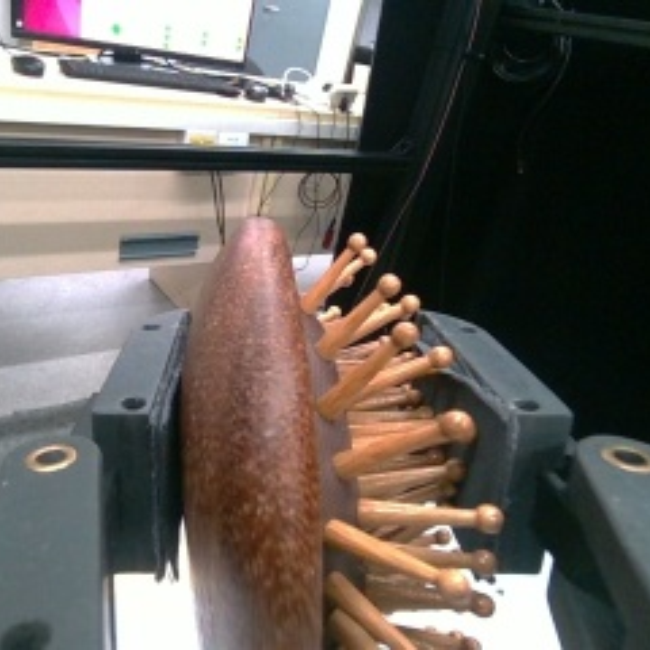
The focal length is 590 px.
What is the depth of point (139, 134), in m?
1.269
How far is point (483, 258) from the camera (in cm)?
140.9
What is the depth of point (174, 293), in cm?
201.4
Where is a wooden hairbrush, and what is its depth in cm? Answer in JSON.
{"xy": [285, 453], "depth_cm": 7.0}
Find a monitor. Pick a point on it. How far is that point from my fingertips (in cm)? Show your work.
Where the fingertips would meet: at (294, 364), depth ~ 11.4 cm
Monitor: at (190, 31), depth ~ 155.0 cm
Ahead = object depth - fingertip depth = 155.0 - 11.4 = 143.6 cm
Right of the fingertips ~ -15.3 cm
Down from the fingertips ~ -78.7 cm
Total distance = sqrt(ahead**2 + right**2 + down**2) = sqrt(143.6**2 + (-15.3)**2 + (-78.7)**2) = 164.5 cm
